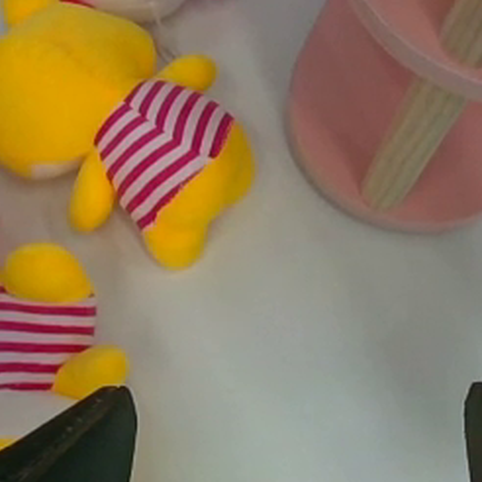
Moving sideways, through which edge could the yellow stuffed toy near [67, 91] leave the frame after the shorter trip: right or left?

left

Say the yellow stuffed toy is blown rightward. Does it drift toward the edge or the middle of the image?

the middle

